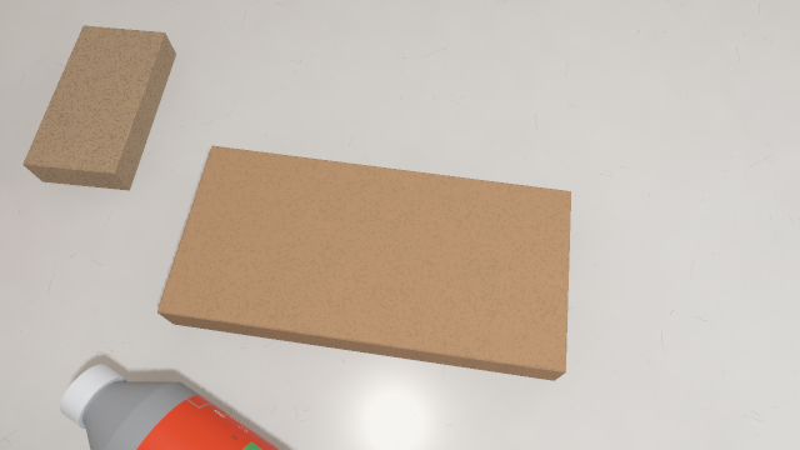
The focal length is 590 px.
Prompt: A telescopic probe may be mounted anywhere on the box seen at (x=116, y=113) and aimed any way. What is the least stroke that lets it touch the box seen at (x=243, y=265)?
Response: 0.056 meters

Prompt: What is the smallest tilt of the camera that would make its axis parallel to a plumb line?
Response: 24°

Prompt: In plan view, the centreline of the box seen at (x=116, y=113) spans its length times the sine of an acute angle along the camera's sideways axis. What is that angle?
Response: 7°

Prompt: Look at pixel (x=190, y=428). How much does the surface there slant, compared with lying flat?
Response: 34°

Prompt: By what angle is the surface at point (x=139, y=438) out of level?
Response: 2°

